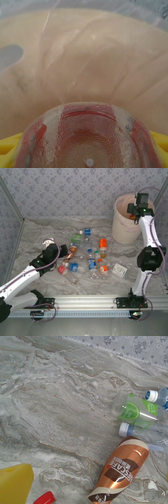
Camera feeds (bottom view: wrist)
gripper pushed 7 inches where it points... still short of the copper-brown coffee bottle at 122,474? No
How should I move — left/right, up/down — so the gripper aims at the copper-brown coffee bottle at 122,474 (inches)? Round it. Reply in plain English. 2 inches right and 4 inches down in the tool frame.
